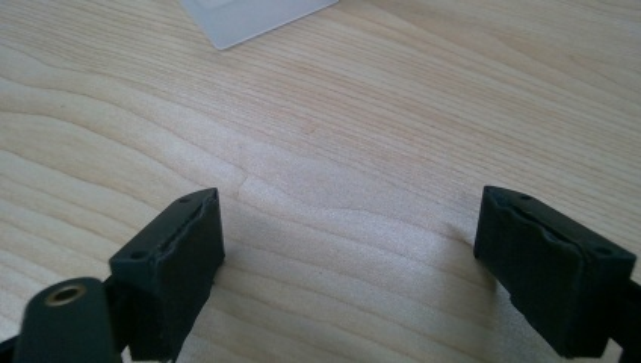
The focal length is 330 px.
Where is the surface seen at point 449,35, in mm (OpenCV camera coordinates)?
(61, -69, 155)

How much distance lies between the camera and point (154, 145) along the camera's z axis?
0.411ft

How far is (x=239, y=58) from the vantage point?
14.8cm

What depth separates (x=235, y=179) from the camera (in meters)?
0.12

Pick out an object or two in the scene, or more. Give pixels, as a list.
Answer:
- clear case [251,17]

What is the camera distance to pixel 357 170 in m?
0.12

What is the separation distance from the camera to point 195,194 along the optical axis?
85 mm

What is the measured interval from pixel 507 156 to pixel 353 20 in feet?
0.31

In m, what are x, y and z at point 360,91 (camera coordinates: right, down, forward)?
(0.017, -0.038, 0.138)

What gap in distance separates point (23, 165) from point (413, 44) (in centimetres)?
16.7

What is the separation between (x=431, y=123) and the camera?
0.13m

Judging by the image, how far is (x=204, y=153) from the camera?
124mm

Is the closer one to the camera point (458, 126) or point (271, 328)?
point (271, 328)

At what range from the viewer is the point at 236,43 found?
15.3cm

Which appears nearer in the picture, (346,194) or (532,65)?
(346,194)

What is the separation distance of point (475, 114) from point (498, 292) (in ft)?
0.23

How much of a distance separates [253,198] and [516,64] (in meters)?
0.13

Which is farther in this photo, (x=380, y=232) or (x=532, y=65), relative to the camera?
(x=532, y=65)
